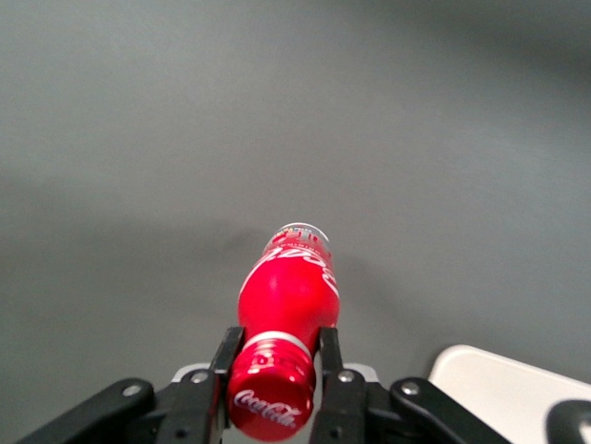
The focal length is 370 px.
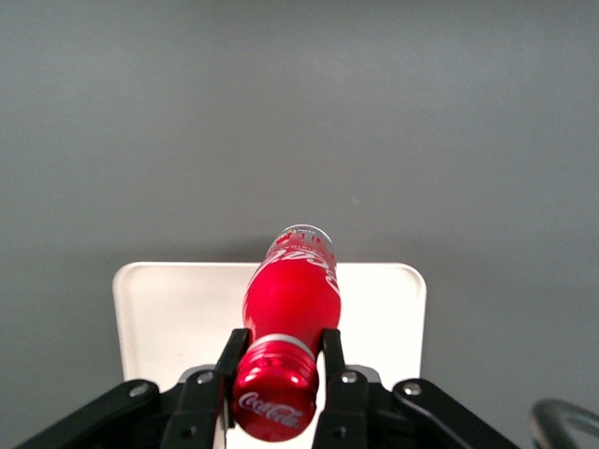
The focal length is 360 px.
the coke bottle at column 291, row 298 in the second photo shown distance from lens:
16.7 centimeters.
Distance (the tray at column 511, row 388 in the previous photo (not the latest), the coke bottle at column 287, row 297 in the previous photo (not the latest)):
39.8 centimeters.
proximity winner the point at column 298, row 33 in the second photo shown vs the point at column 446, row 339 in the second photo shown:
The point at column 298, row 33 in the second photo shown.
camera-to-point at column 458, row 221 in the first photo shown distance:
40.7 centimeters.
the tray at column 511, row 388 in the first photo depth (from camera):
42.2 centimeters.
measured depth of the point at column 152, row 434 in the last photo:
7.9 centimeters.
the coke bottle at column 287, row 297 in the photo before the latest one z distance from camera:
16.4 centimeters.
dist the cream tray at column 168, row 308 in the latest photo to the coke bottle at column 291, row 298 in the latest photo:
33.2 centimeters.
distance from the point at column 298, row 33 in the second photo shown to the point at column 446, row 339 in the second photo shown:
40.9 centimeters.
